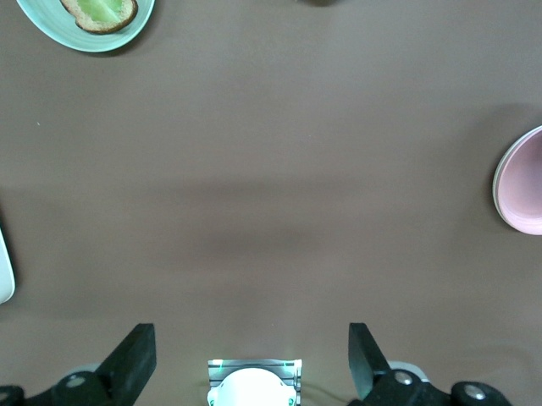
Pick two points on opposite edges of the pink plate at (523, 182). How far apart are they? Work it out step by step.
True size: about 16.0 cm
Opposite edges: (517, 140), (517, 229)
Size in pixels = 229 - 140 = 89 px
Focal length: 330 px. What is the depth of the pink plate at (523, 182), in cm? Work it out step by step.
Depth = focal length * true size / size in pixels = 330 * 16.0 / 89 = 59.3 cm
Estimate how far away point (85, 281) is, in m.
0.606
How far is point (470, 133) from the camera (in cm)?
54.6
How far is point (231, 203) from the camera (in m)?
0.569
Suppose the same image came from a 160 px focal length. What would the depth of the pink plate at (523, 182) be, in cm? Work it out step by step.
Depth = focal length * true size / size in pixels = 160 * 16.0 / 89 = 28.8 cm
